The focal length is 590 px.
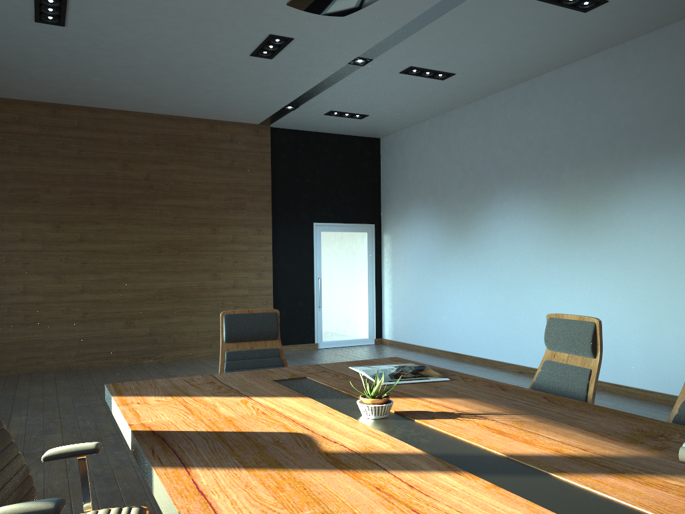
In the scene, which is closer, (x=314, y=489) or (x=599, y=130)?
(x=314, y=489)

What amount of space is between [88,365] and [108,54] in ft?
14.1

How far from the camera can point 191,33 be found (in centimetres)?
585

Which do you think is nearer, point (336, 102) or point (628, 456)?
point (628, 456)

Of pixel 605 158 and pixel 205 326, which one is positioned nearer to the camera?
pixel 605 158

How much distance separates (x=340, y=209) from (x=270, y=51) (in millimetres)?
4241

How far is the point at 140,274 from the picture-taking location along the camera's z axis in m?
8.76

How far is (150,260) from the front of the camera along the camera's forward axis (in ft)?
28.9

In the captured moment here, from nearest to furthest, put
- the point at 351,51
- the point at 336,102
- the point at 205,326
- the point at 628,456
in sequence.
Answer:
the point at 628,456
the point at 351,51
the point at 336,102
the point at 205,326

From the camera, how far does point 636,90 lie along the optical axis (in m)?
6.11

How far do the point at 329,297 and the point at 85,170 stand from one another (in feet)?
14.2

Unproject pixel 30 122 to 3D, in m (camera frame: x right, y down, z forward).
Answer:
(-4.25, -2.21, 8.07)

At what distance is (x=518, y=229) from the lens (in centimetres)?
765

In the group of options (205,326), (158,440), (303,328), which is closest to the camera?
(158,440)

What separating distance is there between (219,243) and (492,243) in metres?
4.15

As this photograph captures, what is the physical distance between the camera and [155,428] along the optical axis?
86.7 inches

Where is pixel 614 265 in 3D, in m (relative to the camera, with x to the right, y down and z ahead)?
(2.93, -0.21, 6.39)

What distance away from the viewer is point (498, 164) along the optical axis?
7955 mm

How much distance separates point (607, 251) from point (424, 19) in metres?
3.14

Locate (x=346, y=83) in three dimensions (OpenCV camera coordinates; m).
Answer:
(0.05, -2.54, 7.48)

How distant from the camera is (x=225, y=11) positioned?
5359 millimetres

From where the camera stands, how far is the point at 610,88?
6.38 metres

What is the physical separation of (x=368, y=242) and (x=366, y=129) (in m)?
1.96
